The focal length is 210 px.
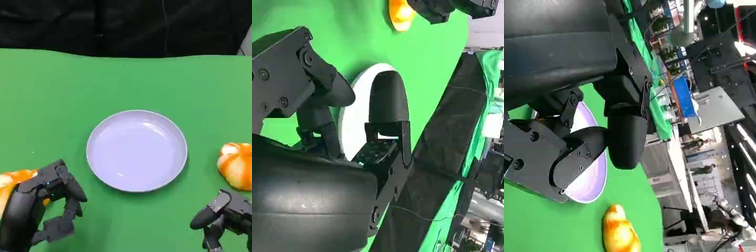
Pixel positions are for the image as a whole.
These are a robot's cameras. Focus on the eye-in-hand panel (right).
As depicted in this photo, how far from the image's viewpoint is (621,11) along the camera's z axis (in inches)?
34.17

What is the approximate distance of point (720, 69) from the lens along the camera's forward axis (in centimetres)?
258.4

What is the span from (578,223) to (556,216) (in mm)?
60

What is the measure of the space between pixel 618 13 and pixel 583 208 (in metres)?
0.799

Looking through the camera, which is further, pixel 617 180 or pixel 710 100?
pixel 710 100

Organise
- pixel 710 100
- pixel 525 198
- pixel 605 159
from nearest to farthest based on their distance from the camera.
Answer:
pixel 525 198 → pixel 605 159 → pixel 710 100

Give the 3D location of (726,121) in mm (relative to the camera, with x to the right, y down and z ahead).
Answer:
(691, -32, 1511)

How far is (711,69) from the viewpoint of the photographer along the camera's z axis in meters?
2.618

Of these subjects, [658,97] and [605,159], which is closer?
[605,159]

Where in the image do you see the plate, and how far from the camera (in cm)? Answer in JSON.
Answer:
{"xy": [589, 181], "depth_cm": 39.2}

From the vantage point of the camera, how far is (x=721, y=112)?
1641mm

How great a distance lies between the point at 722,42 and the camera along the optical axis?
2635mm

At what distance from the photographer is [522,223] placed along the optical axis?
9.48 inches

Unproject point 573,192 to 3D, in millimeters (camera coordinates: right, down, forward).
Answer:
(-92, 110, 333)

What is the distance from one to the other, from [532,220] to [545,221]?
23mm

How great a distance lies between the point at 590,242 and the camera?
14.08 inches

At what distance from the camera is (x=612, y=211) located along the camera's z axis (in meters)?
0.437

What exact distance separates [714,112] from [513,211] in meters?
1.662
